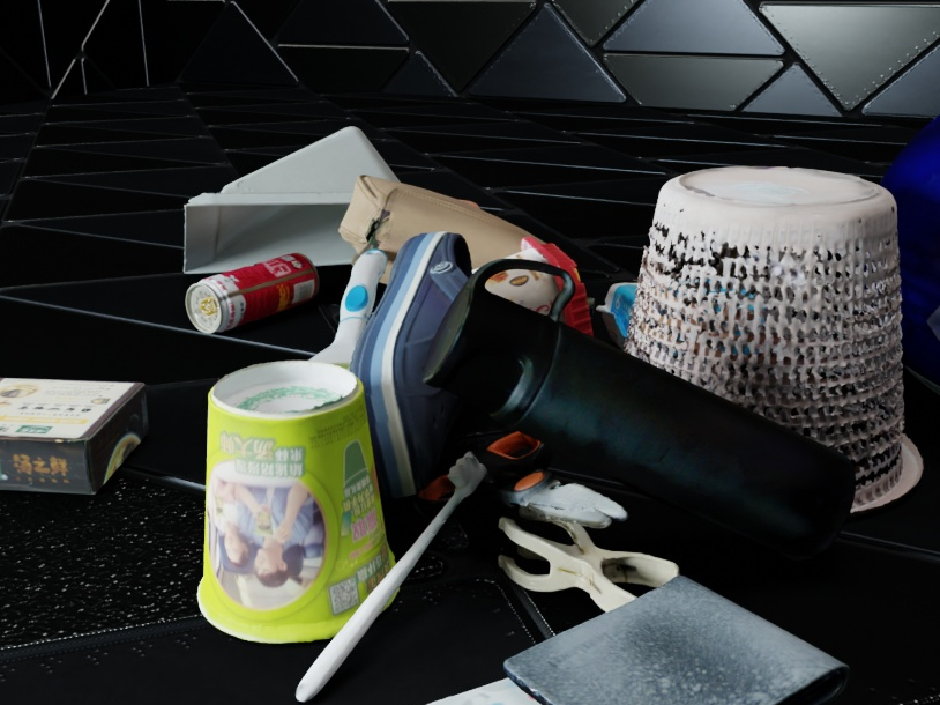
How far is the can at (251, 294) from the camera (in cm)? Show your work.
Edge pixels: (187, 314), (316, 271)
Real span across the line of sight: about 13.4 cm
Span in pixels = sqrt((316 - 187)^2 + (314 - 271)^2) = 136 px
Focal length: about 1060 px
Distance = focal length * real span / span in pixels = 1060 * 13.4 / 136 = 104.4 cm
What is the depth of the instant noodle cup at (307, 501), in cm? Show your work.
Edge pixels: (295, 360), (295, 643)
Real span across the line of sight: about 15.3 cm
Span in pixels = 643 - 360 = 283 px
Distance = focal length * real span / span in pixels = 1060 * 15.3 / 283 = 57.3 cm
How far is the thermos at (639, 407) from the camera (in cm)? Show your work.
Edge pixels: (453, 298), (846, 519)
Real span across the line of sight: about 25.0 cm
Span in pixels = sqrt((846 - 453)^2 + (519 - 298)^2) = 451 px
Distance = focal length * real span / span in pixels = 1060 * 25.0 / 451 = 58.8 cm
